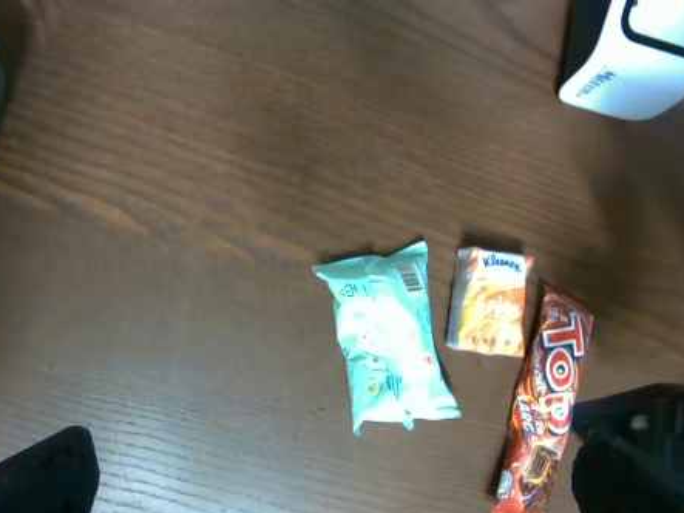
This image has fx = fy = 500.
### Is the orange snack packet at x=485, y=331 less than 7 inches from the gripper's fingertips? True or false?
False

